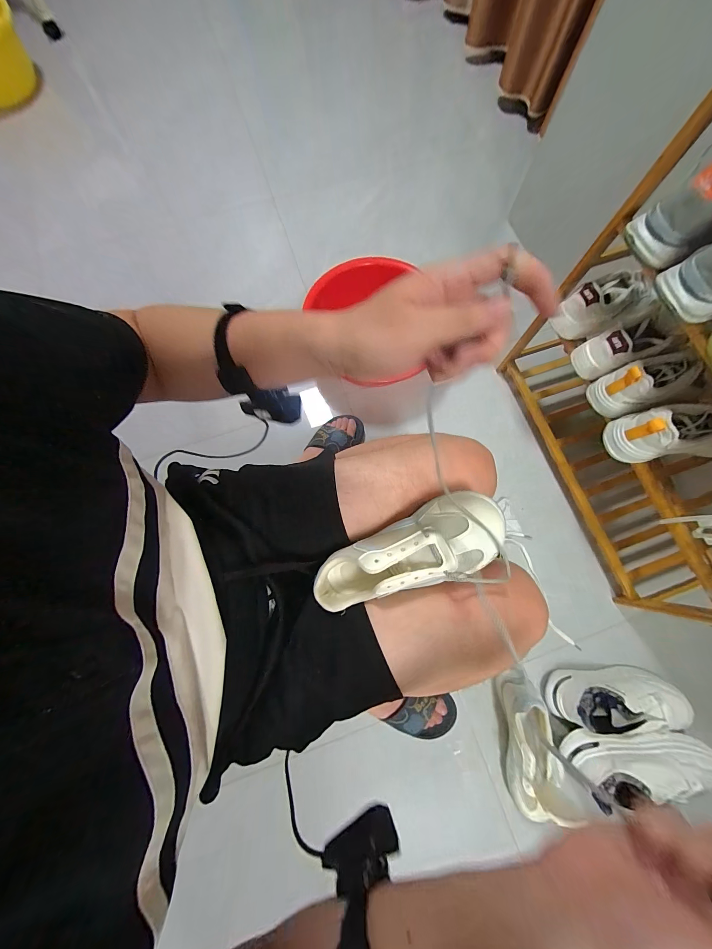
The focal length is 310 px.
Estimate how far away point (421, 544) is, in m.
0.345
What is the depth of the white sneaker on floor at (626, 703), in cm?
68.5
